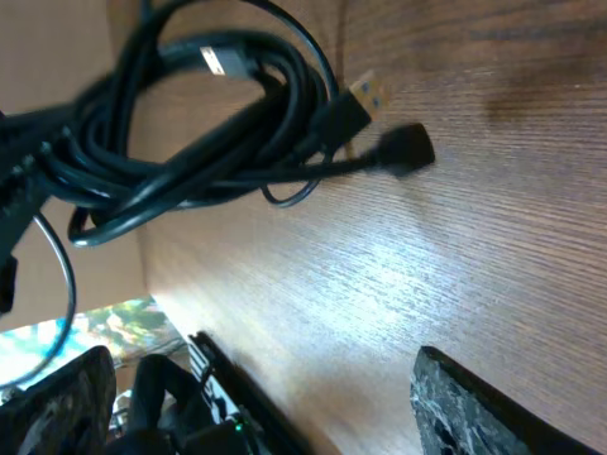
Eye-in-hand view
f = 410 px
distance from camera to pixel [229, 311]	47.7 cm
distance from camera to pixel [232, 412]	44.4 cm
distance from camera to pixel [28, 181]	15.5 cm
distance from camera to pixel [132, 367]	236.3 cm
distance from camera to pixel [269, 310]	39.0 cm
